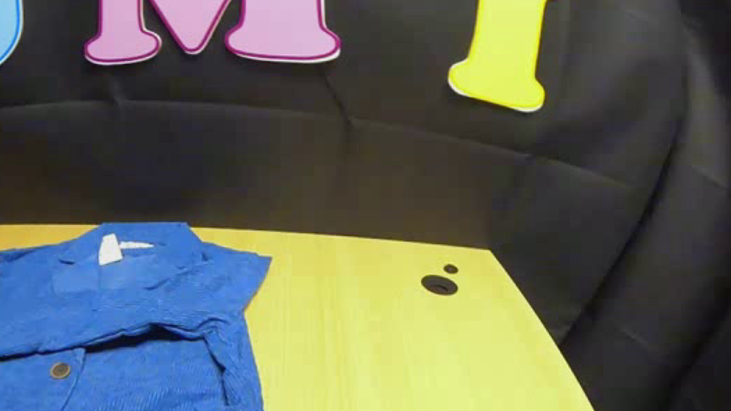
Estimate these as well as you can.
[request] Which object lies further away from the lens, pixel (427, 210) or pixel (420, 74)?
[reply] pixel (427, 210)
[request] Quick one: depth of pixel (439, 246)?
[reply] 0.792 m
[request] Which lies at the greater depth: pixel (485, 161) or pixel (216, 254)?
[reply] pixel (485, 161)
[request] In this picture, how far from the camera is pixel (29, 152)?
[reply] 0.590 m
[request] What's the distance from my viewpoint to pixel (57, 236)?
[reply] 0.628 m
